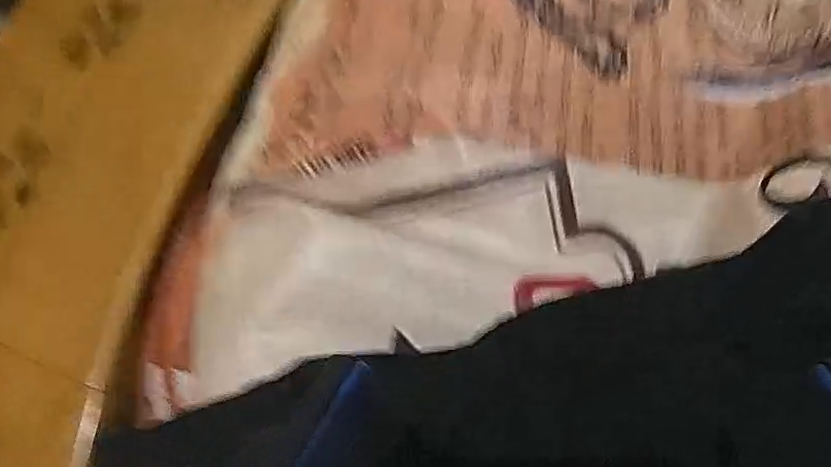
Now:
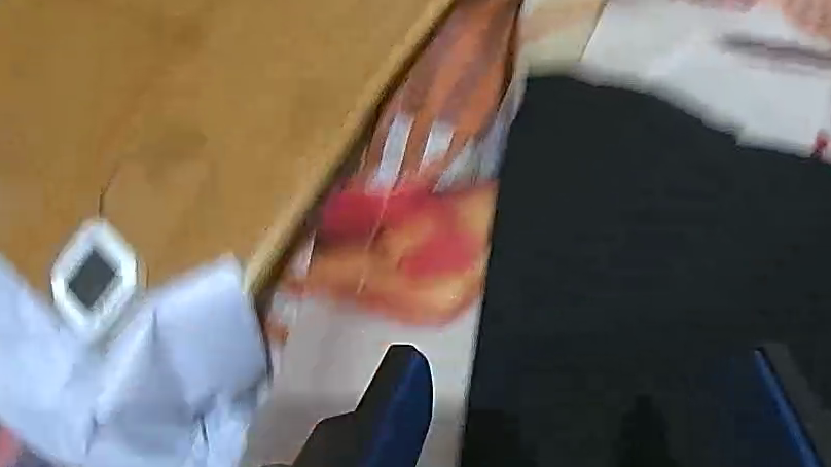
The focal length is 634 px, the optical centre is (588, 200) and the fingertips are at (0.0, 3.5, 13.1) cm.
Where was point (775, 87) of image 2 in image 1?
[451, 245]
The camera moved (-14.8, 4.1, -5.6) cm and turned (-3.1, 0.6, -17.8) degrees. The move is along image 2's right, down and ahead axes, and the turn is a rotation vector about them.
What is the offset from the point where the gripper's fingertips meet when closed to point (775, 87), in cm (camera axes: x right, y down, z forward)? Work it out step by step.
In image 1: (451, 245)
Lens distortion: small
Without the rotation = (451, 245) rotated by (3.1, -0.6, 17.8) degrees = (442, 166)
Parallax in x = 442 - 775 = -333 px
Pixels from centre = 442 - 588 = -146 px
Depth = (focal length * move right - pixels from centre * move ahead) / parallax = (634 * (-14.8) - (-146) * (-5.6)) / (-333) = (-9383.2 - 817.6) / (-333) = -10200.8 / (-333) = 30.6 cm
Right of the camera: about 9.5 cm
Down from the camera: about -5.7 cm
Offset = (right, down, depth) - fingertips = (9.5, -5.7, 30.6) - (0.0, 3.5, 13.1) = (9.5, -9.2, 17.5) cm
Is that point where the fingertips would close? no
